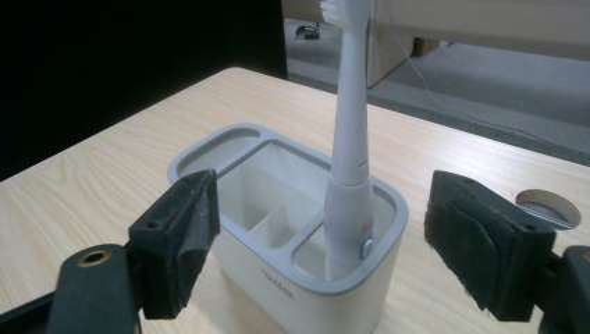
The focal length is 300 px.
Q: how far away is the point at 224,93 from the white electric toothbrush at 351,173
Roughly is fine. Tell me briefly.
A: Somewhere around 44 cm.
Q: Guess how far the white holder at 244,149 is from the lens. Roughly is fine. Tell me briefly.
A: Depth: 21 cm.
Q: Determine whether the white electric toothbrush at 351,173 is located at a distance greater than 6.5 cm from the camera. (yes/no)
A: yes
Q: From where the camera stands, is the point at 272,159 or the point at 288,50 closer? Tell me briefly.
A: Closer: the point at 272,159
Q: How far from the camera would you say the point at 537,177 is? Roughly is fine. Tell me briefly.
A: Roughly 30 cm from the viewpoint.
Q: What is the distance between the camera and the point at 473,230? Roughly is fine. Tell me briefly.
A: The point at 473,230 sits about 8 cm away.
